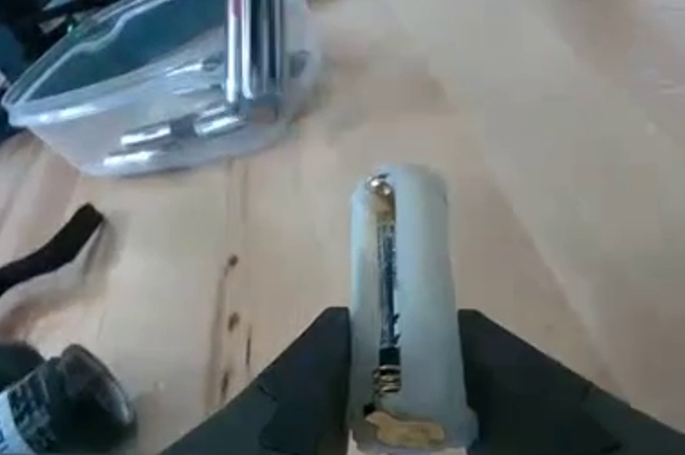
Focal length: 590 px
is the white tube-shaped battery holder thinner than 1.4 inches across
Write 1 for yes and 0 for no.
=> 1
